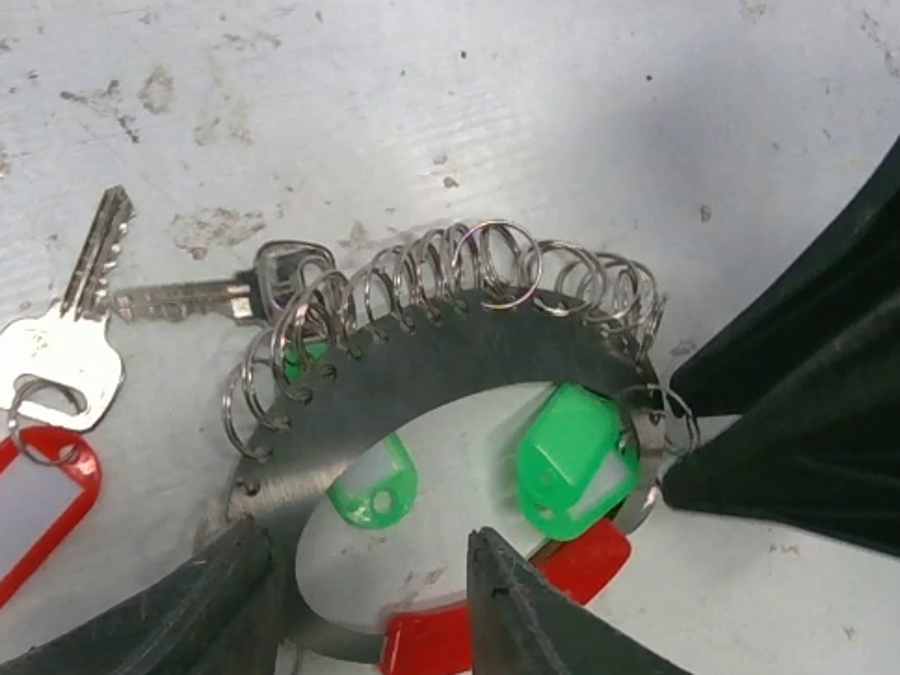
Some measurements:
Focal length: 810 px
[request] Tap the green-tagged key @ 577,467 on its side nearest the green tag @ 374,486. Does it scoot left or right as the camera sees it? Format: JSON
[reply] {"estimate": "right"}
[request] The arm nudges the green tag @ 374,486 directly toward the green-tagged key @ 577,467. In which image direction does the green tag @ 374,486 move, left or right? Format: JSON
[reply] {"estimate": "right"}
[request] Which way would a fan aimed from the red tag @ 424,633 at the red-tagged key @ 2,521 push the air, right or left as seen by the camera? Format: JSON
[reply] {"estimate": "left"}
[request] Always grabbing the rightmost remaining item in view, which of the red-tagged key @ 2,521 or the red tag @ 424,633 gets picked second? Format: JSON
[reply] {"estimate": "the red-tagged key"}
